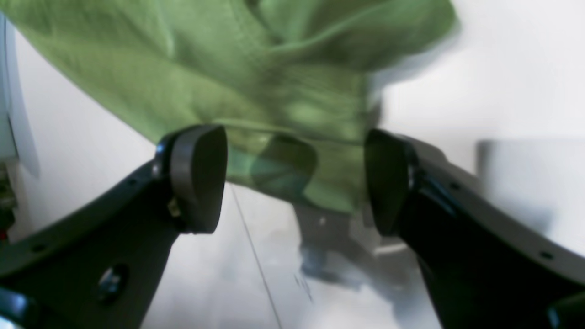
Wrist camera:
Q: Is the surface at (x=63, y=81) more remote from the camera than the surface at (x=32, y=105)? Yes or no?
A: no
Q: depth of the surface at (x=402, y=251)
A rough figure will do. Answer in a sentence.
A: The camera is separated from the surface at (x=402, y=251) by 12 cm.
Q: How far from the camera would you say the surface at (x=204, y=140) is? A rough figure will do. Answer in a sentence.
A: The depth of the surface at (x=204, y=140) is 8 cm.
Q: distance camera the surface at (x=393, y=262)
A rough figure will do. Answer in a sentence.
A: In camera coordinates, the surface at (x=393, y=262) has a depth of 13 cm.
Q: The surface at (x=387, y=257) is how far from the camera? A rough figure will do. Answer in a sentence.
A: Seen from the camera, the surface at (x=387, y=257) lies at a depth of 13 cm.
Q: What's the distance to the surface at (x=327, y=106) from the camera position? A rough figure will do. Answer in a sentence.
A: From where the picture was taken, the surface at (x=327, y=106) is about 10 cm away.
